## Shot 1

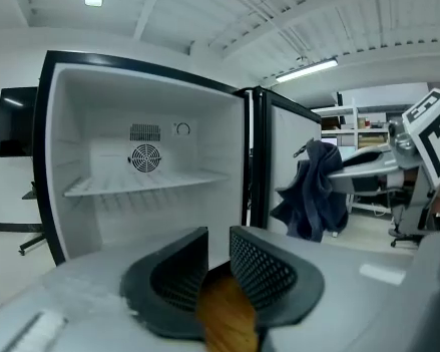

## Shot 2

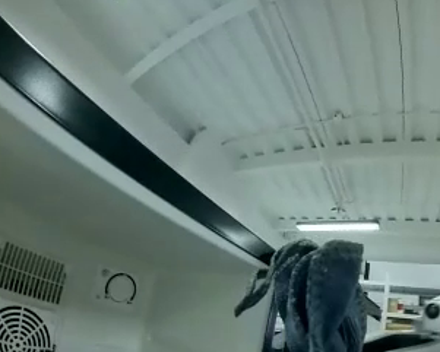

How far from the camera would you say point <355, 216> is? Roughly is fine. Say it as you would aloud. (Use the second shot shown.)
Two hundred eighty-five centimetres.
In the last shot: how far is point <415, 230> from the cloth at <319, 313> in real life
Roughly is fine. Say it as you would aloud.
Three hundred forty-three centimetres.
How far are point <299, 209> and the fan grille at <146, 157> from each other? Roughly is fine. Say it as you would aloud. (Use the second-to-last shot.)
Thirty-nine centimetres.
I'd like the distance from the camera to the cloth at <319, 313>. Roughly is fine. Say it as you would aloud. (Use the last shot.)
Seven centimetres.
